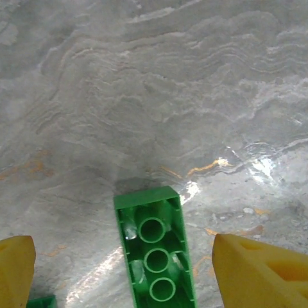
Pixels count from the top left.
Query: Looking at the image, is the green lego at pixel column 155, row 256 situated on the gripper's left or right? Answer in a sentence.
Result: In this image, the green lego at pixel column 155, row 256 sits on the gripper's right.
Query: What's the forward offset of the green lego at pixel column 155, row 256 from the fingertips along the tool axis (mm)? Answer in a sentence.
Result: Moving straight along its axis, the tool tip reaches the level of the green lego at pixel column 155, row 256 after 25 millimeters.
